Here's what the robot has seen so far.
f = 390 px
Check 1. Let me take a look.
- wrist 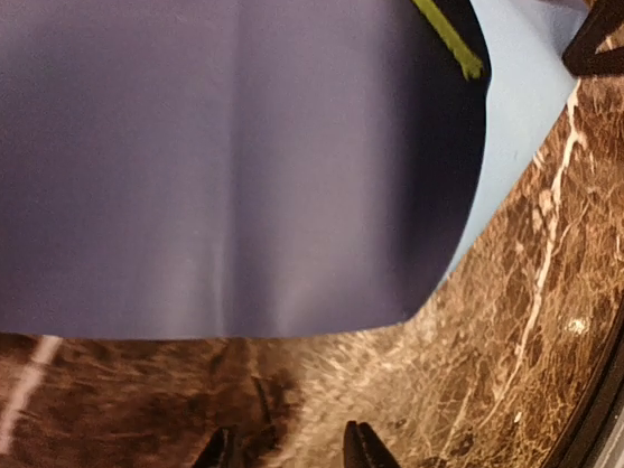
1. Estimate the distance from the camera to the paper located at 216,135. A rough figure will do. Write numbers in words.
Twelve centimetres
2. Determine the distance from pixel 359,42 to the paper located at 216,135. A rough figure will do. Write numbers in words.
Seven centimetres
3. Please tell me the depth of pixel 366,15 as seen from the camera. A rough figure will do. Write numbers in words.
Fifteen centimetres
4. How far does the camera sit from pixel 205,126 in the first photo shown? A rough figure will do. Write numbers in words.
Twelve centimetres
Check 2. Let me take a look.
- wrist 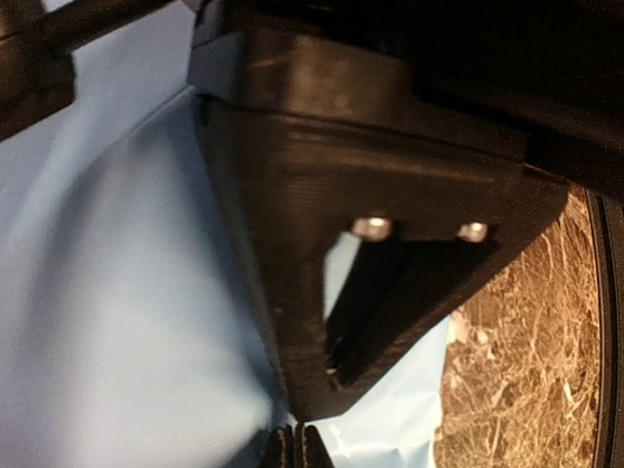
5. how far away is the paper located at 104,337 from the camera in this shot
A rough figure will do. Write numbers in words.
Nine centimetres
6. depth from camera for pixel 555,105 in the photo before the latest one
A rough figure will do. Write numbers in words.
Eighteen centimetres
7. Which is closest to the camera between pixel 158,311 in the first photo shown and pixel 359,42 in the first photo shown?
Pixel 158,311 in the first photo shown
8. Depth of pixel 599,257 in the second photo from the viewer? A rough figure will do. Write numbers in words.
Sixteen centimetres
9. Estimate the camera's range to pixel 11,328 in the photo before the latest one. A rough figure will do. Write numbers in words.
Nine centimetres
